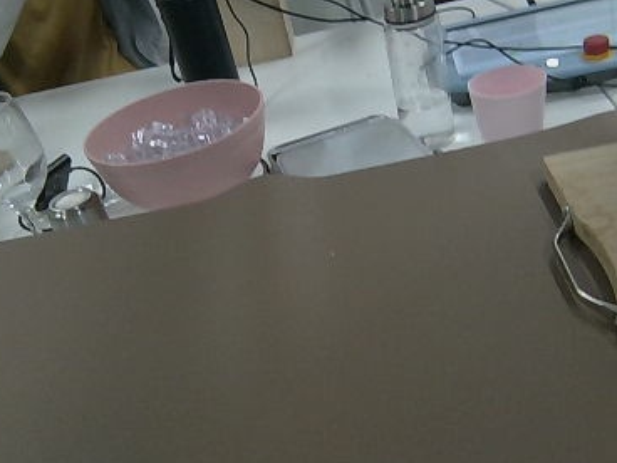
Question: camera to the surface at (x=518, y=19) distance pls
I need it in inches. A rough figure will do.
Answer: 41 inches.

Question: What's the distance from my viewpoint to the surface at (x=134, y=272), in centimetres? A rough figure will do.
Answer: 58 centimetres.

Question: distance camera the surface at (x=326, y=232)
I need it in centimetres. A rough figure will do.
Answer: 56 centimetres.

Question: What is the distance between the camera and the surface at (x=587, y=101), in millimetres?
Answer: 856 millimetres.

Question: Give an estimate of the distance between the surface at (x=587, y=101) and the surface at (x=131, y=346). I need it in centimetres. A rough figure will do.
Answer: 59 centimetres.

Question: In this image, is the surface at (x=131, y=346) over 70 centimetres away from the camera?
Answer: No.

